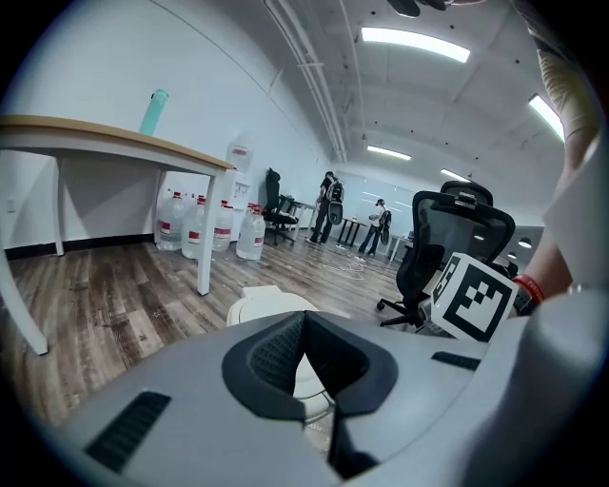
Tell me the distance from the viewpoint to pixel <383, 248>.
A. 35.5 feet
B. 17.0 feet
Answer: B. 17.0 feet
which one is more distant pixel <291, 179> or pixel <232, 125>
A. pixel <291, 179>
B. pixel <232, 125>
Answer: A. pixel <291, 179>
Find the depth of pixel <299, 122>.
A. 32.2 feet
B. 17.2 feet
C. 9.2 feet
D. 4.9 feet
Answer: C. 9.2 feet
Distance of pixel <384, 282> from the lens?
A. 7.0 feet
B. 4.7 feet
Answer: A. 7.0 feet
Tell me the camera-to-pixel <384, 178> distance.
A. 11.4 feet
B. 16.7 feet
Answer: B. 16.7 feet
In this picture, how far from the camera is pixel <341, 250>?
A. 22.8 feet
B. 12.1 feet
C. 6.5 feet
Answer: B. 12.1 feet
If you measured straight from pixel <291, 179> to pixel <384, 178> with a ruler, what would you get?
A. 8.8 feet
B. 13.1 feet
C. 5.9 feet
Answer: B. 13.1 feet
